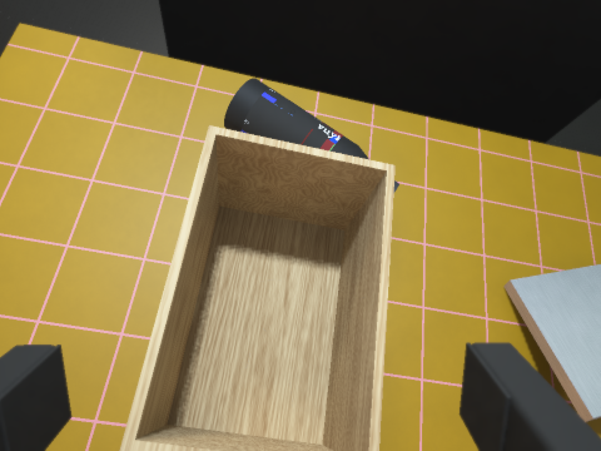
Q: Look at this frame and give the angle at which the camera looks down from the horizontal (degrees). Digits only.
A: 66
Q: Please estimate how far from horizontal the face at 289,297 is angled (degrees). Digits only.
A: 0
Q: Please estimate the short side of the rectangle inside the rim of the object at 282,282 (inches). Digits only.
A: 3.6
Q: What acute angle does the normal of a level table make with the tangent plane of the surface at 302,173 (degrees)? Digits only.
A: 0
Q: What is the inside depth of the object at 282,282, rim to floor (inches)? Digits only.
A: 3.5
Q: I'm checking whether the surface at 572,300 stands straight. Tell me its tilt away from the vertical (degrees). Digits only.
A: 74
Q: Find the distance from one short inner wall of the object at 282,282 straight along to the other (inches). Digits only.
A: 5.6
